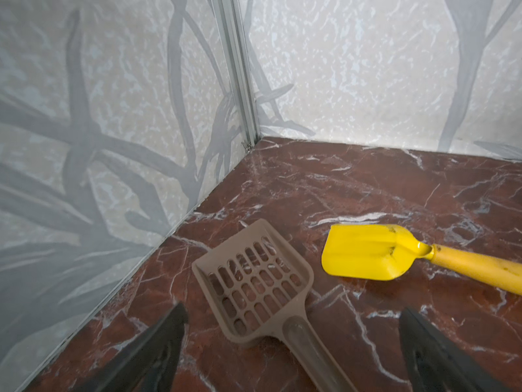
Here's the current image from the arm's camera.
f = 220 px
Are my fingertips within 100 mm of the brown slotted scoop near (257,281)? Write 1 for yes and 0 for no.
0

